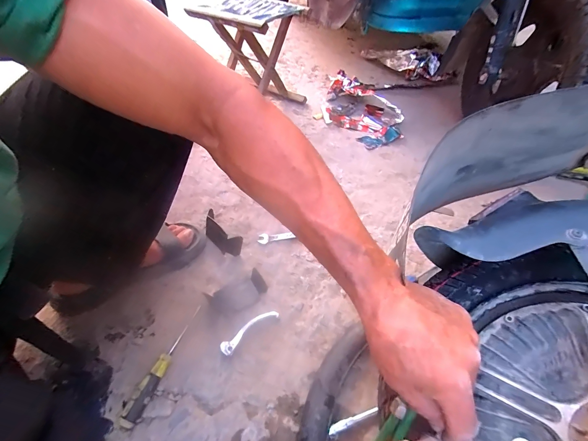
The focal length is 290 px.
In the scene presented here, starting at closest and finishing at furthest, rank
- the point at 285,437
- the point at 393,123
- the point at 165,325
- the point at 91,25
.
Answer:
the point at 91,25 → the point at 285,437 → the point at 165,325 → the point at 393,123

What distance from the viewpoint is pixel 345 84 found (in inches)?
43.85

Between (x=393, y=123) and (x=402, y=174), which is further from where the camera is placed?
(x=393, y=123)

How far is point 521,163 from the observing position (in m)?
0.345

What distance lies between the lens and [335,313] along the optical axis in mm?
550

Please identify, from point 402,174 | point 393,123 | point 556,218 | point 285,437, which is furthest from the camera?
point 393,123

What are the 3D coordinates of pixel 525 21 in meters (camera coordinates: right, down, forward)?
(0.597, -0.515, 0.745)

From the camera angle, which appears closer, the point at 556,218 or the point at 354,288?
the point at 354,288

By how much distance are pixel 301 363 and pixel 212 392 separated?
14.9 cm

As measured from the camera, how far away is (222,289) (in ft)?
1.872

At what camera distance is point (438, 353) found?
22.3 cm

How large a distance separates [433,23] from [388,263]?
105.0cm

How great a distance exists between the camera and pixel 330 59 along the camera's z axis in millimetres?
1558

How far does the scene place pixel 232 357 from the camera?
1.620 feet

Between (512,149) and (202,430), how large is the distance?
0.551 m

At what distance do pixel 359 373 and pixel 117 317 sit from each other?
44.4 cm

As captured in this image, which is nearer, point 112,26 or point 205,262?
point 112,26

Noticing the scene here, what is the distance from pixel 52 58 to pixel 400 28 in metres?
1.112

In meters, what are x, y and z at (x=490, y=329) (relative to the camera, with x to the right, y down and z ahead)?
(0.199, 0.110, 0.292)

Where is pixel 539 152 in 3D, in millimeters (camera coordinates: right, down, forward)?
(279, -77, 328)

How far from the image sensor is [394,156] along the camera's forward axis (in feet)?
2.922

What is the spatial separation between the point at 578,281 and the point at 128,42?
0.446 metres

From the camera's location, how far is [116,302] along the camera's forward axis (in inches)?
21.57
